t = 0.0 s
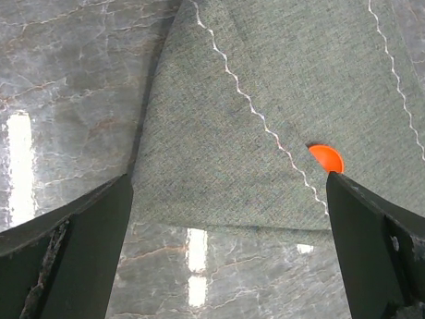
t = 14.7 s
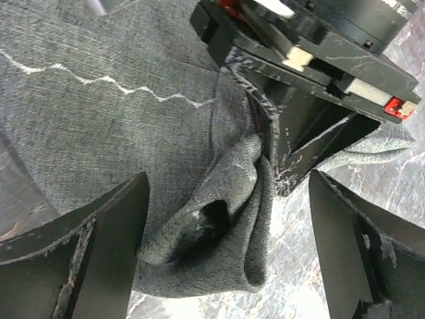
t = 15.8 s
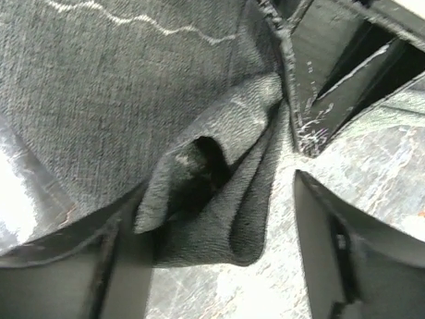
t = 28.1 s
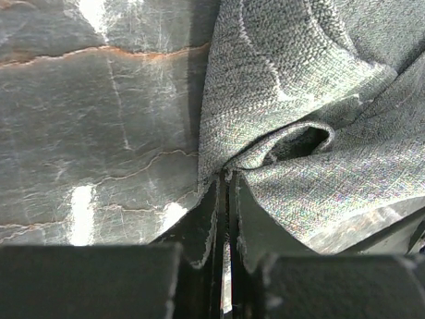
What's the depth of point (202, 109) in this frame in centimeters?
12.5 centimeters
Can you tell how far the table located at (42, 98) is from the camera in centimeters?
9.5 centimeters
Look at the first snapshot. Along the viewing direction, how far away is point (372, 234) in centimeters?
9.9 centimeters
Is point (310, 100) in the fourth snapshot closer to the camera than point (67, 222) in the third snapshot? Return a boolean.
True
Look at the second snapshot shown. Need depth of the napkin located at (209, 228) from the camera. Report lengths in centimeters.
18.4 centimeters
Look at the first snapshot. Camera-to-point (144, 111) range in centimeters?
29.3 centimeters
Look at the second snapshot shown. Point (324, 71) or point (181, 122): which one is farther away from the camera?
Point (181, 122)
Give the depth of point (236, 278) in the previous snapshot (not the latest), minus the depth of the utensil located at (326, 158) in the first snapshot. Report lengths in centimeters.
-15.1 centimeters
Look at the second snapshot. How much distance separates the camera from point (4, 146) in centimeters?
16.3 centimeters
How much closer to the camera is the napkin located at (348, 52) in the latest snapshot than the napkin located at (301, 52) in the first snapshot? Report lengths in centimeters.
22.1 centimeters
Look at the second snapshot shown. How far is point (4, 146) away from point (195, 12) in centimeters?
10.2 centimeters
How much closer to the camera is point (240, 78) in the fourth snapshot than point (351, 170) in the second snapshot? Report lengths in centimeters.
16.9 centimeters
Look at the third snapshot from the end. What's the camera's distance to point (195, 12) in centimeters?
15.6 centimeters
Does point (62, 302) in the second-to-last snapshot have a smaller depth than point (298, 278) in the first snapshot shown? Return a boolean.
True
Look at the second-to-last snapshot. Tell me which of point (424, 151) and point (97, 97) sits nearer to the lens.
Point (97, 97)
